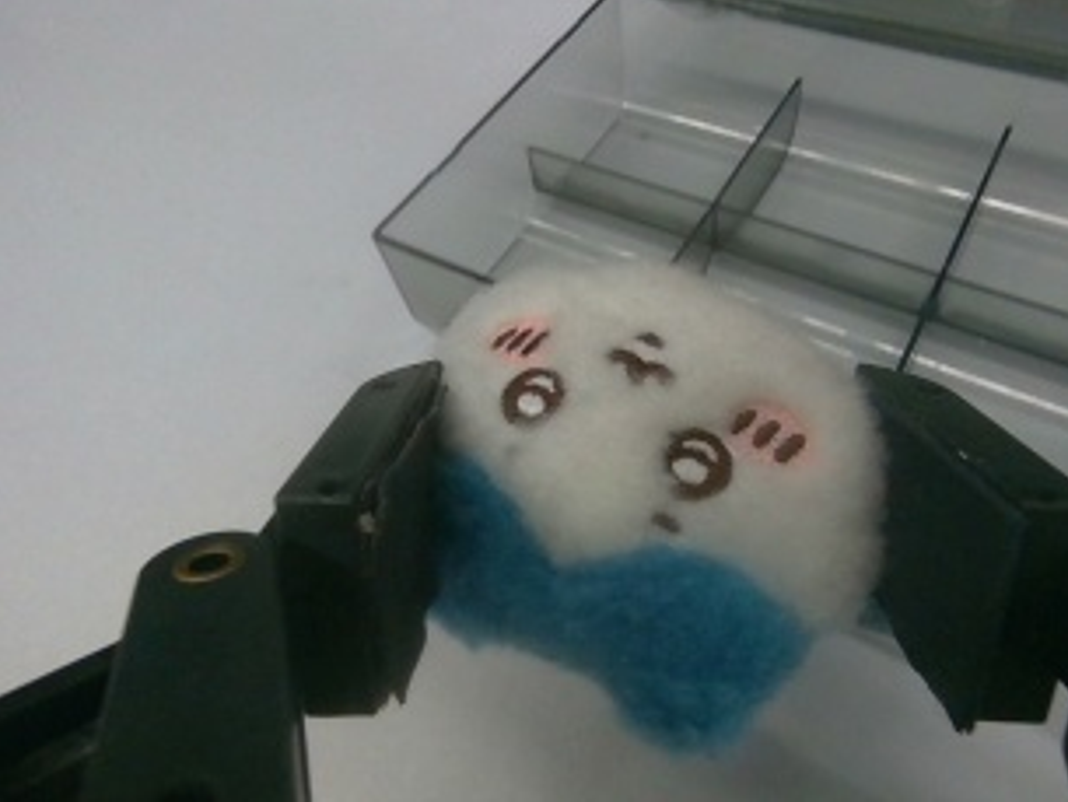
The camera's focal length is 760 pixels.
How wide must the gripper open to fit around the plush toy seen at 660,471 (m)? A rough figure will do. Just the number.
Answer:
0.05
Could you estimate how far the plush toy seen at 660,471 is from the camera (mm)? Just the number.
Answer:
72
